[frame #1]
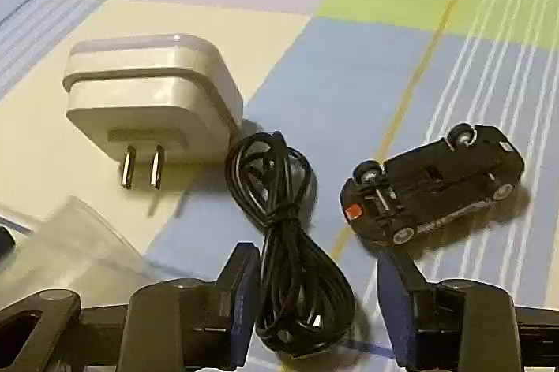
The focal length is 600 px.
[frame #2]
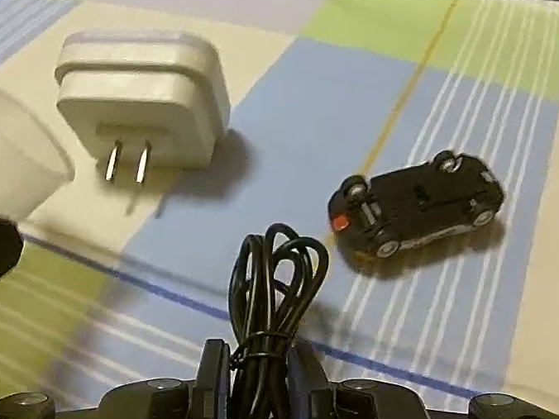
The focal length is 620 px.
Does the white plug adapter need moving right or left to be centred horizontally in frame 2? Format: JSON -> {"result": "right"}
